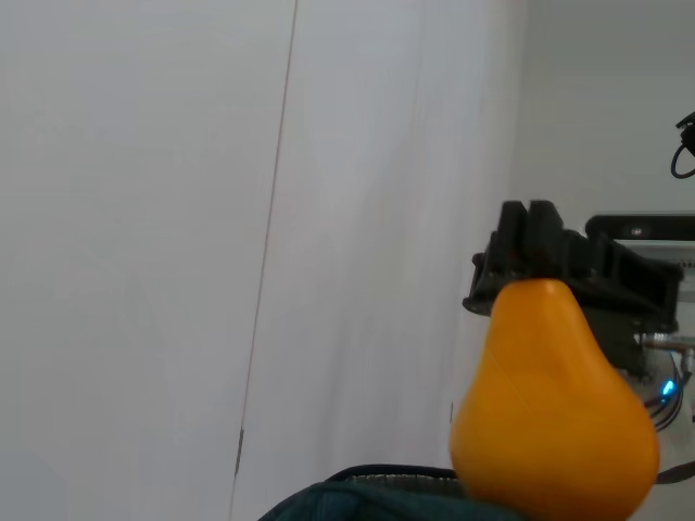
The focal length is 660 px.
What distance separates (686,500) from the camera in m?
1.463

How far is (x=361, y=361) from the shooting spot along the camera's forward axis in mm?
907

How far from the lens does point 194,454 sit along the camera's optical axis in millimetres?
592

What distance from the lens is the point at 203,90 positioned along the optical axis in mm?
567

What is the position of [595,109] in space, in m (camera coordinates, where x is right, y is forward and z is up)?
(0.629, 1.644, 0.381)

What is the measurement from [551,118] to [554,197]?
0.666ft

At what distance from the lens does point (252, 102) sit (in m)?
0.634

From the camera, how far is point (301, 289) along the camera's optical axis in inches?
29.23

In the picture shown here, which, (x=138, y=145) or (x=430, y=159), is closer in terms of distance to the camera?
(x=138, y=145)

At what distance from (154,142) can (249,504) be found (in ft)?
1.246

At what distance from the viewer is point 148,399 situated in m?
0.532

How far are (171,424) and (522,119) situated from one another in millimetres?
1398

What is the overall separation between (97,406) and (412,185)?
0.666 meters

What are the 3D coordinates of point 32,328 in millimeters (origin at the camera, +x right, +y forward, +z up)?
(-198, 430, -42)

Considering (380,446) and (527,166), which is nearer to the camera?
(380,446)

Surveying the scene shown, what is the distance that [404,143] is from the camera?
998 mm

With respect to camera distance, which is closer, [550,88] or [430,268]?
[430,268]

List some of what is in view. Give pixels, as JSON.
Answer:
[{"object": "pear", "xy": [554, 424]}]
